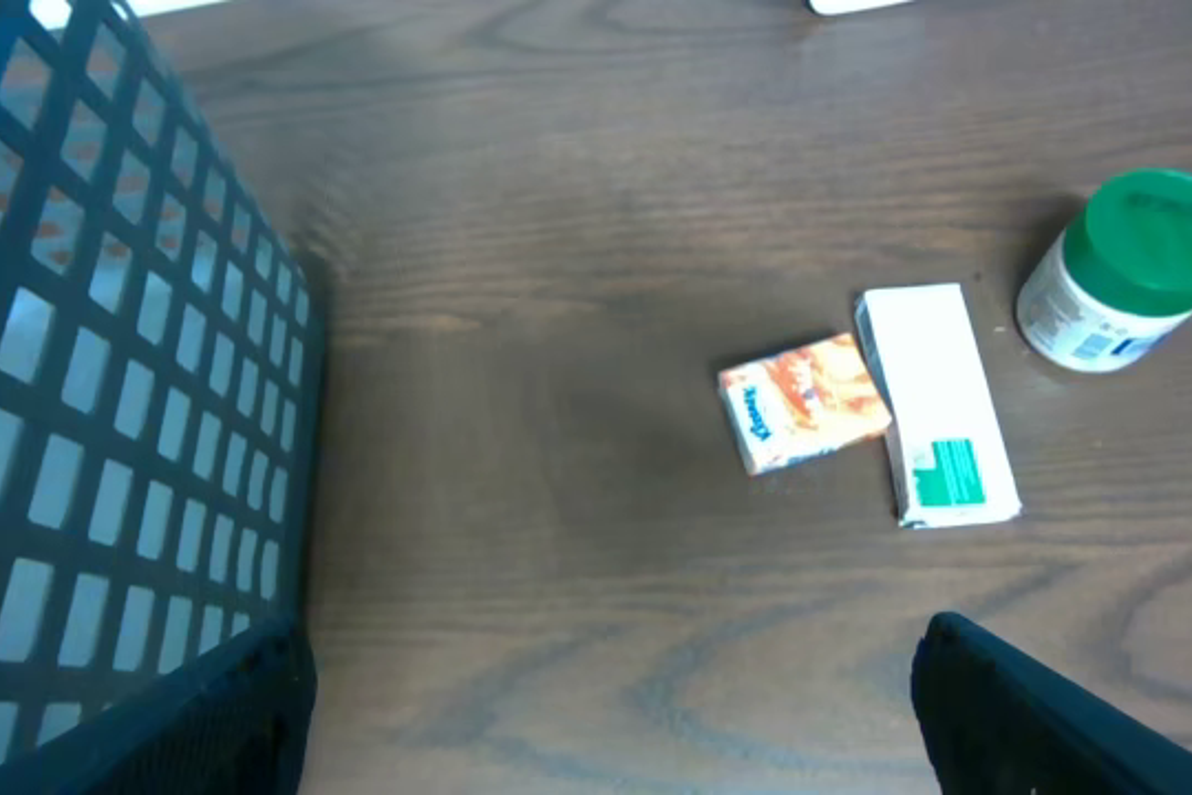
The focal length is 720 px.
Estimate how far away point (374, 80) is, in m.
0.530
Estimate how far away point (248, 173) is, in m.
0.509
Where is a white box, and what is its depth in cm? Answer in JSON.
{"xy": [952, 475], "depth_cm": 34.2}
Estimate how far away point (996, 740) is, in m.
0.076
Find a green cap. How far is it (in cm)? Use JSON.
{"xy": [1159, 241], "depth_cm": 31.1}
